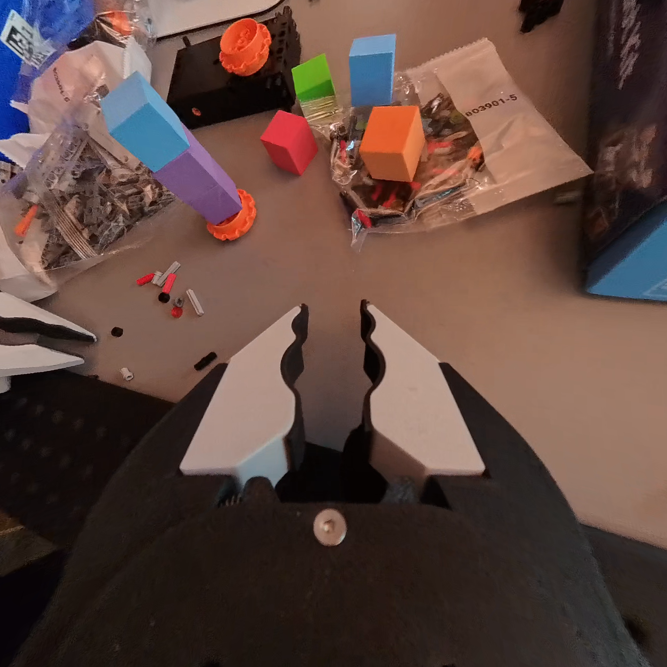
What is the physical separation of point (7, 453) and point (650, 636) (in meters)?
0.35

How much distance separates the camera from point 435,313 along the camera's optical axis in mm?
158

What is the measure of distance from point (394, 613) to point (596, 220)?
17.1 cm

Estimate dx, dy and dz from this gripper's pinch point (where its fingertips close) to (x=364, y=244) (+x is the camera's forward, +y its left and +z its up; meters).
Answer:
(0.027, -0.020, 0.042)

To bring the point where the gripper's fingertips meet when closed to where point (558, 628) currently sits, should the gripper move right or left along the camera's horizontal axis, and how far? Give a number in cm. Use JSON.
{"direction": "right", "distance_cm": 3.1}

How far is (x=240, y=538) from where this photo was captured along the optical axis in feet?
0.16

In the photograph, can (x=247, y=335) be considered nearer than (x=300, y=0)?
Yes

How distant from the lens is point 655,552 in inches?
4.15

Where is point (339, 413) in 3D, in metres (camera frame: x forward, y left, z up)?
(0.161, -0.003, -0.046)

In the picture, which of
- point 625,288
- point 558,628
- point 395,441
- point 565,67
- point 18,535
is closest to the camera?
point 558,628

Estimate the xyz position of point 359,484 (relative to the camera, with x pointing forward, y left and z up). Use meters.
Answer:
(0.136, -0.013, -0.073)

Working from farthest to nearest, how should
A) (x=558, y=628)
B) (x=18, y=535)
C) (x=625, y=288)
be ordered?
1. (x=18, y=535)
2. (x=625, y=288)
3. (x=558, y=628)

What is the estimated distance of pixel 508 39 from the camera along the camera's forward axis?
0.594ft

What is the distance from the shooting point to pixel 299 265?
0.623 feet

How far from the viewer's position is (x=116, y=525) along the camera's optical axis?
5.2 cm

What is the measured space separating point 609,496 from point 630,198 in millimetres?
123

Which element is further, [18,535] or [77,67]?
[18,535]

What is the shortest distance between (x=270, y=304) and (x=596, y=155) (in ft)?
0.64

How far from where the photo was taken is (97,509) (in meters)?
0.06

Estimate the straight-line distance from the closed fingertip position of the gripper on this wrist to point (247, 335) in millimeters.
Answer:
72

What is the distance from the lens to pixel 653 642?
0.09 meters

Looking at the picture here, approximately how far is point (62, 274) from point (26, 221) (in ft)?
0.23

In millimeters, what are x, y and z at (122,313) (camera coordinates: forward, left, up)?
(226, 171, 16)

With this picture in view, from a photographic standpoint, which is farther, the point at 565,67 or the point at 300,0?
the point at 300,0

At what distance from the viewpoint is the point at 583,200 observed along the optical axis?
0.476ft

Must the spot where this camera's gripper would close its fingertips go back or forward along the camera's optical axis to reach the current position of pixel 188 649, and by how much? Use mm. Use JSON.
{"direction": "back", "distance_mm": 115}

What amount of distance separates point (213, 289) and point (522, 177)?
205 mm
